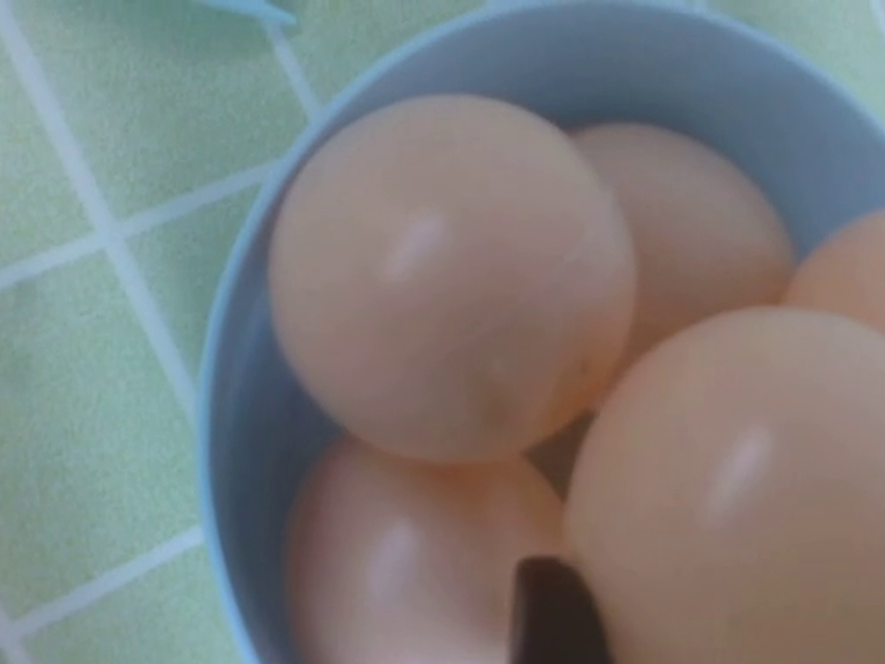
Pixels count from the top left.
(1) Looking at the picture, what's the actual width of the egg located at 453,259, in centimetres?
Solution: 4.1 centimetres
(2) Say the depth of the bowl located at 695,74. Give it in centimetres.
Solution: 15.4 centimetres
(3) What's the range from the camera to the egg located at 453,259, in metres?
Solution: 0.114 metres
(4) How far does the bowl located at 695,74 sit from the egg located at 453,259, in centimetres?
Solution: 6.4 centimetres
